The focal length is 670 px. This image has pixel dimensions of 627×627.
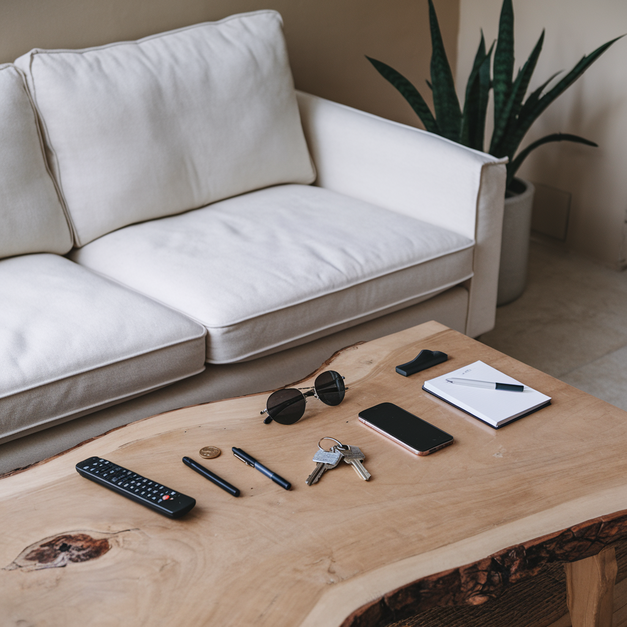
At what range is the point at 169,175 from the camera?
1.86 metres

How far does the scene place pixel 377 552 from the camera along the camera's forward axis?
824 millimetres

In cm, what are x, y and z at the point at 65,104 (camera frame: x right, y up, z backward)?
(-63, 53, -172)

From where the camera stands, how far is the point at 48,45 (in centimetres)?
194

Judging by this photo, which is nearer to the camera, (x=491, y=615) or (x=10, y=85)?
(x=491, y=615)

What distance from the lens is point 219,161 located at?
1950mm

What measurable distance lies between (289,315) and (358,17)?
1.58 meters

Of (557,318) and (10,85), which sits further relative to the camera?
(557,318)

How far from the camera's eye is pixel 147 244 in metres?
1.71

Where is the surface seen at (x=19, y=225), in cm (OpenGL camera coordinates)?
(-73, 22, -167)

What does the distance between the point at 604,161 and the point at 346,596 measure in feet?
7.48

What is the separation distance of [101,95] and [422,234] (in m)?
0.91

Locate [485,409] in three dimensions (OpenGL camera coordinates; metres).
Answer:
(0.28, -0.15, -1.08)

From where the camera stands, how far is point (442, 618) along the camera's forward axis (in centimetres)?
122

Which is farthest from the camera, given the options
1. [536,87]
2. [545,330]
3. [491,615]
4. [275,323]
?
[536,87]

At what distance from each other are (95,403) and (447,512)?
0.74m

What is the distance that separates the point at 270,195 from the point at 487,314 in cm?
73

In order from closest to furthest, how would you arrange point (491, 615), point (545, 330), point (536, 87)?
point (491, 615), point (545, 330), point (536, 87)

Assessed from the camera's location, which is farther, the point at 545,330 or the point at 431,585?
the point at 545,330

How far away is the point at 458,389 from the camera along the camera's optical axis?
3.75 ft

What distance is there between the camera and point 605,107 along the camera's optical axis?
8.21 feet

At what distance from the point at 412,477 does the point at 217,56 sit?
4.81 ft

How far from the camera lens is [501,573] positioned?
2.68ft
